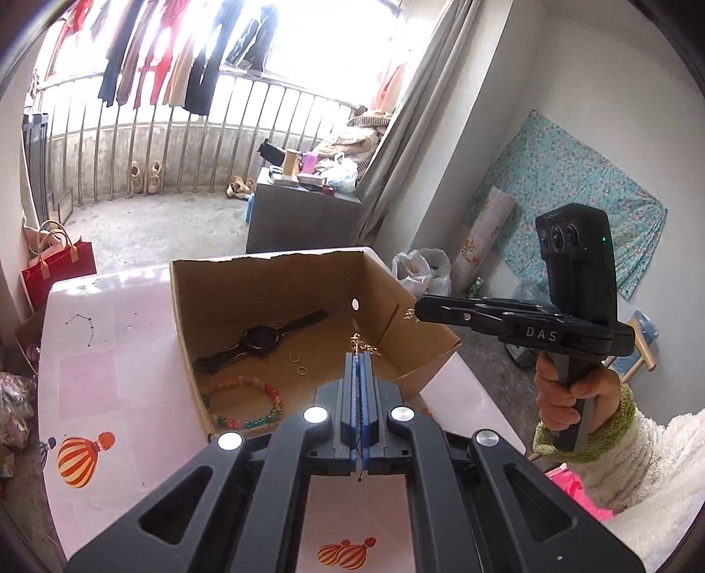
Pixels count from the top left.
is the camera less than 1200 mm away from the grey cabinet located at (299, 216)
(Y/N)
N
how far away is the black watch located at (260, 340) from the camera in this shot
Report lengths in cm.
37.2 cm
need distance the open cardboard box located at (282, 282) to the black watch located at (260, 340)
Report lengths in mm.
93 mm
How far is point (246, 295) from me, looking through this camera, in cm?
37.3 cm
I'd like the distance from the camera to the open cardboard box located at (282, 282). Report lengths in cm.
40.2 cm
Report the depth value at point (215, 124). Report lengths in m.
1.740 m
